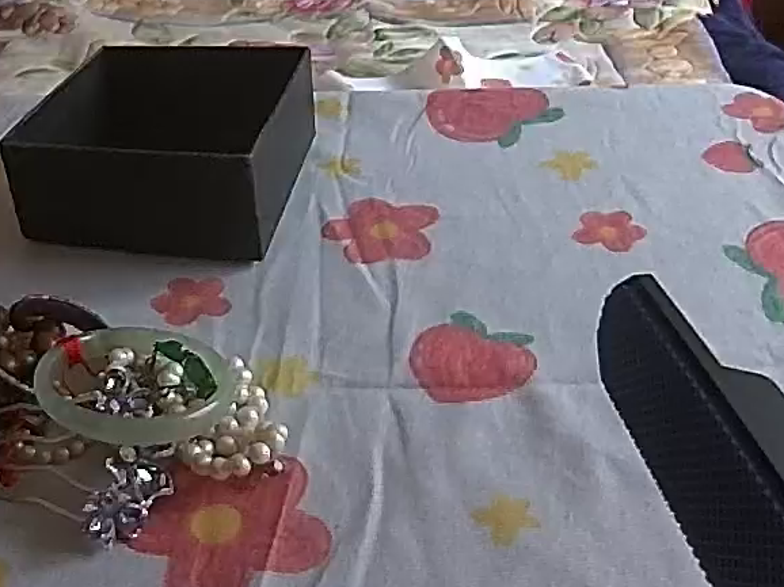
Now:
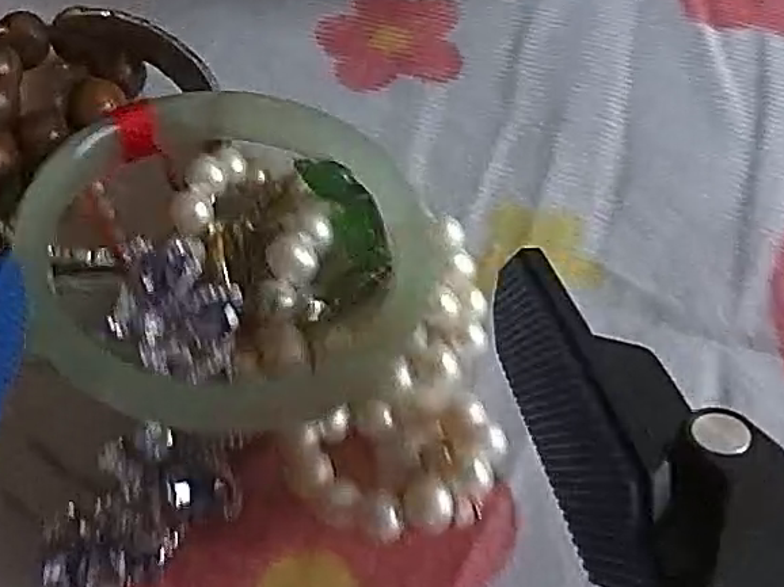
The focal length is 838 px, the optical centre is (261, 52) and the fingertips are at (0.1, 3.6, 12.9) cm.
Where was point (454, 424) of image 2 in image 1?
[261, 429]
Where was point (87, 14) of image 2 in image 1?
[31, 301]
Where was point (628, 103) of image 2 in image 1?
[321, 307]
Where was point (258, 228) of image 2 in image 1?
[150, 374]
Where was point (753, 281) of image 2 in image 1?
[399, 363]
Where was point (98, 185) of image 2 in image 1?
[68, 365]
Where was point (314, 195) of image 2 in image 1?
[170, 361]
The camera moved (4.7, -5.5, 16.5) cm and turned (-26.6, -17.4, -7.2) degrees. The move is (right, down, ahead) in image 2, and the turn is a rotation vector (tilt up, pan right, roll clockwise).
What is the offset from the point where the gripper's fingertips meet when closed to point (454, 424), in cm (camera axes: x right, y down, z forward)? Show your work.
Same point in image 1: (261, 429)
Lens distortion: noticeable, but triangulation still works here
Corrected for the turn = (261, 429) rotated by (26.6, 17.4, 7.2) degrees = (494, 35)
Disparity in y = 35 - 424 = -389 px
Pixels from centre = 35 - 52 = -17 px
Depth = (focal length * move down - pixels from centre * move ahead) / disparity = (838 * (-5.5) - (-17) * 16.5) / (-389) = (-4609 - (-280.5)) / (-389) = -4328.5 / (-389) = 11.1 cm
Right of the camera ~ 2.8 cm
Down from the camera ~ 5.4 cm
Offset = (right, down, depth) - fingertips = (2.8, 5.4, 11.1) - (0.1, 3.6, 12.9) = (2.7, 1.8, -1.8) cm
Between the fingers? maybe
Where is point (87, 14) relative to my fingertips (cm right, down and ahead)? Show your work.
Same point in image 1: (31, 301)
Lens distortion: too large to triangulate
Depth by eye ~ 19.0 cm
Right of the camera = (x - centre x) * depth / focal length = (87 - 261) * 19.0 / 838 = -3.9 cm
Down from the camera = (y - centre y) * depth / focal length = (14 - 52) * 19.0 / 838 = -0.9 cm
Offset = (right, down, depth) - fingertips = (-3.9, -0.9, 19.0) - (0.1, 3.6, 12.9) = (-4.0, -4.5, 6.1) cm
Between the fingers? no
